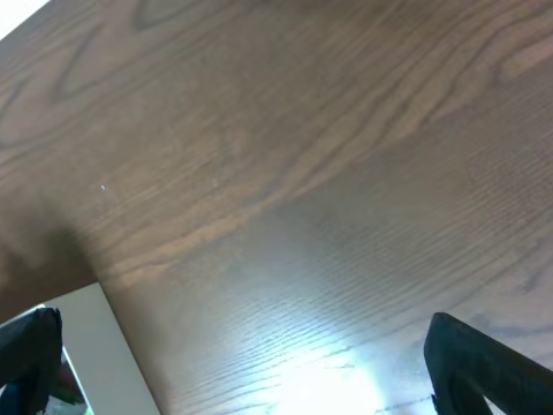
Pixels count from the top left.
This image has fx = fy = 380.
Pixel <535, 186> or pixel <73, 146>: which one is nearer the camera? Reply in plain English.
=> The closer one is pixel <535, 186>.
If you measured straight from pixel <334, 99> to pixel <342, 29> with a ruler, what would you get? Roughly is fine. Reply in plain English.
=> Around 7cm.
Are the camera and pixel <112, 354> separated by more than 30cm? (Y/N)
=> Y.
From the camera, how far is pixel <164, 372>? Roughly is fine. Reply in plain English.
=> Around 42cm.
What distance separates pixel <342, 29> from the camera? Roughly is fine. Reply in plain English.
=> It's about 38cm away.
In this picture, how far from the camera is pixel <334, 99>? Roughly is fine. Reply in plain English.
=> Somewhere near 38cm.
